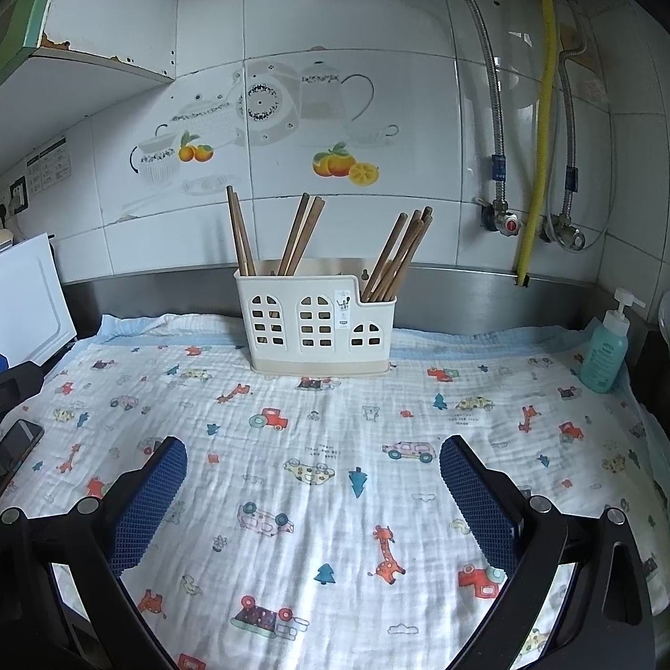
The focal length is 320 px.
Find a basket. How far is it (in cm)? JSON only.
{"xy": [310, 324], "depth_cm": 38.3}
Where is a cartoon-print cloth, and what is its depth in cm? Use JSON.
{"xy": [313, 538], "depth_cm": 23.0}
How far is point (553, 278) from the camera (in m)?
0.436
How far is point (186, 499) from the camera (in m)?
0.264
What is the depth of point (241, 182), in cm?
44.6
